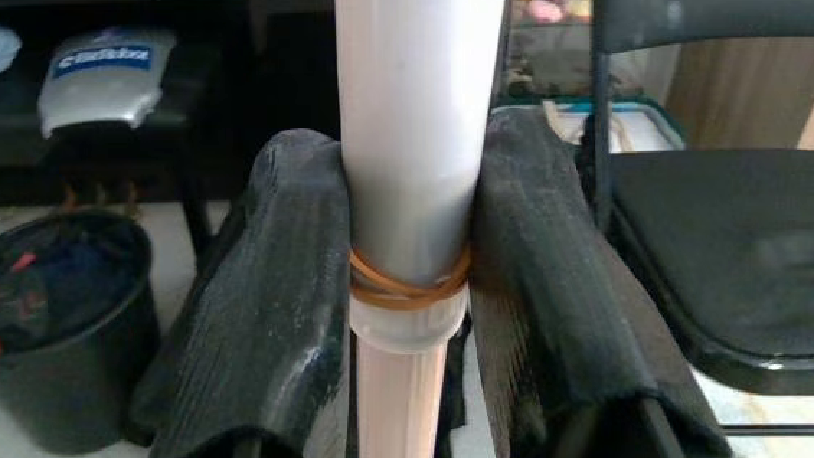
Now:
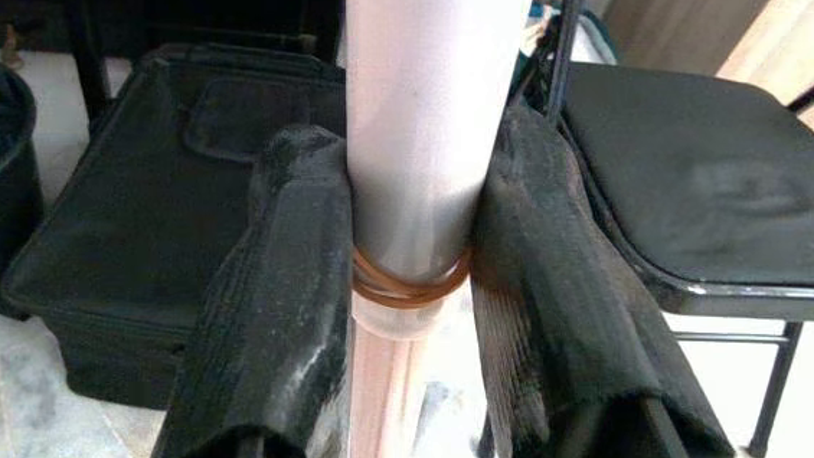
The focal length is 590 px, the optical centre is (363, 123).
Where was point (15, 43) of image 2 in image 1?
[135, 198]
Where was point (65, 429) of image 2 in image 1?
out of view
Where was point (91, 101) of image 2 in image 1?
[197, 240]
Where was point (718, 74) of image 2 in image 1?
[799, 145]
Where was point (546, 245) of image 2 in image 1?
on the gripper
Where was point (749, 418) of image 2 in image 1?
out of view
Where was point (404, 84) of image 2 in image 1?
moved
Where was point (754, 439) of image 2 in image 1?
out of view
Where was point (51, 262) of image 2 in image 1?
[168, 384]
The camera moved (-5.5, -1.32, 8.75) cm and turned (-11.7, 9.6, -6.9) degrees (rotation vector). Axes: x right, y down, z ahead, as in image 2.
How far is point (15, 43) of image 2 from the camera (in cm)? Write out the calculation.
Same point in image 1: (135, 198)
Lens distortion: small
With the camera's turn undone = (135, 198) rotated by (11.7, -9.6, 6.9) degrees = (12, 42)
Shift in x = 12 - 15 = -3 px, too small to triangulate
Depth ≈ 114.4 cm
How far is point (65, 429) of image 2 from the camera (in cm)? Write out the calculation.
Same point in image 1: out of view, so can't triangulate
Depth ≈ 73.8 cm
